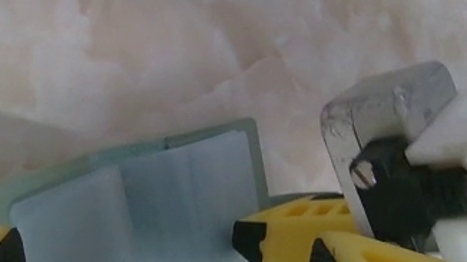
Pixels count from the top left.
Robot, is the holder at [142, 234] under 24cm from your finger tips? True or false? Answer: True.
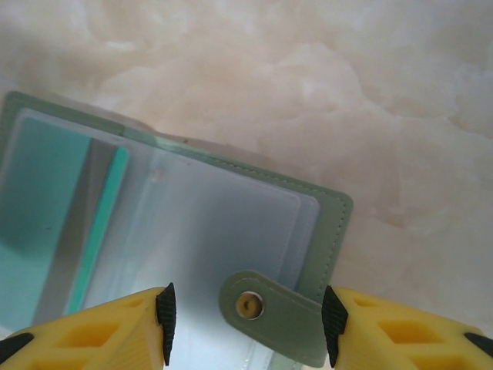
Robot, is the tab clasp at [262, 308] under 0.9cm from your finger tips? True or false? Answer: False.
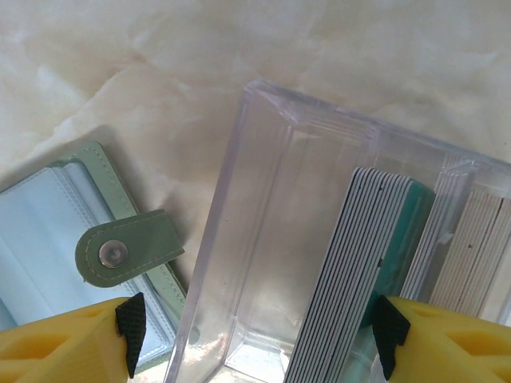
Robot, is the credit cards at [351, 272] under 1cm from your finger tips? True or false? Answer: False.
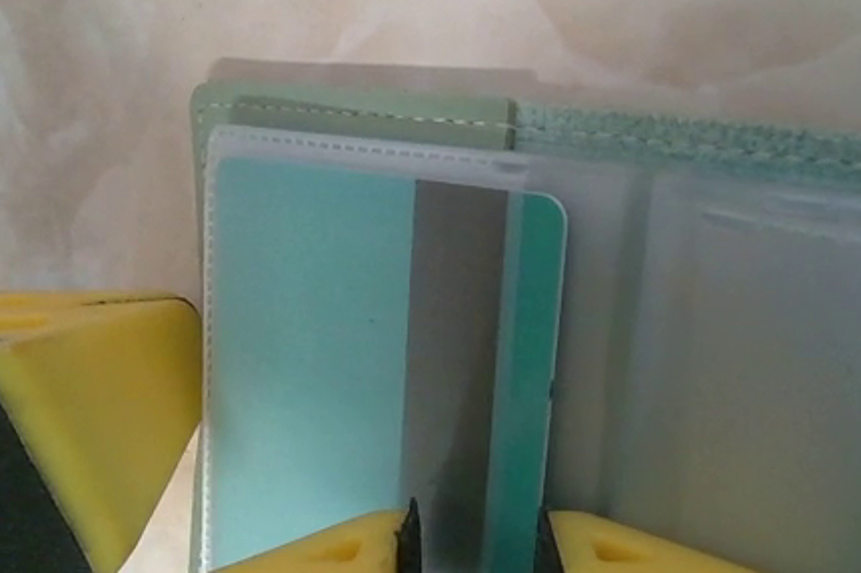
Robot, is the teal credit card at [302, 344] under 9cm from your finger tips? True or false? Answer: True.
